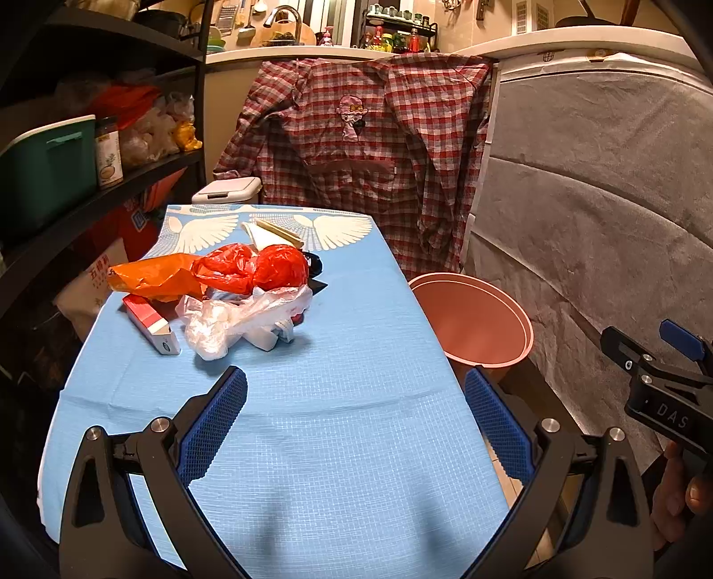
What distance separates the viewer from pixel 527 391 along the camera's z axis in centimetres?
41.2

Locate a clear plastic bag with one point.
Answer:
[236,319]

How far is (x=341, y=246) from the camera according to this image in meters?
0.50

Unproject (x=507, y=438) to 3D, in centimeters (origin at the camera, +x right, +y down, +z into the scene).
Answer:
(4.8, 4.7, 6.9)

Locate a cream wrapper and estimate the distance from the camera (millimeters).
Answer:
(274, 234), 391 millimeters

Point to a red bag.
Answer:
(272, 267)

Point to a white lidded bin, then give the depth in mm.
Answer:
(225, 189), 712 mm

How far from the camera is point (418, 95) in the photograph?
57.0cm

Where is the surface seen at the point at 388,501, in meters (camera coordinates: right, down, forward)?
(0.023, 0.155, 0.157)

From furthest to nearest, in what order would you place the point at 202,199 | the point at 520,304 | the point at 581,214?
1. the point at 202,199
2. the point at 520,304
3. the point at 581,214

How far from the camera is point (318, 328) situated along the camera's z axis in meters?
0.30

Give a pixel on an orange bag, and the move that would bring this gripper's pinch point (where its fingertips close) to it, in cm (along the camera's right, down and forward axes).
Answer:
[152,279], offset (-25.5, -4.9, 14.1)

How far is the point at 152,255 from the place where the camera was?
414mm

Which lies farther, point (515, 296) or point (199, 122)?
point (199, 122)

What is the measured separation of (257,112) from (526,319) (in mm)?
919

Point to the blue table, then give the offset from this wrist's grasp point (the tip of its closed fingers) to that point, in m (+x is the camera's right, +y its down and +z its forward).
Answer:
(339, 401), offset (-0.016, 0.063, 0.098)

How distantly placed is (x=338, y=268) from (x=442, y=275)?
0.23m

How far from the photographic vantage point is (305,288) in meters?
0.25

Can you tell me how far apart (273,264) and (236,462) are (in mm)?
205

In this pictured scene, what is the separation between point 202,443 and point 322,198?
92.4 centimetres

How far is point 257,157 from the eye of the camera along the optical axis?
81.4cm

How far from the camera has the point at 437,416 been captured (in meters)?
0.22
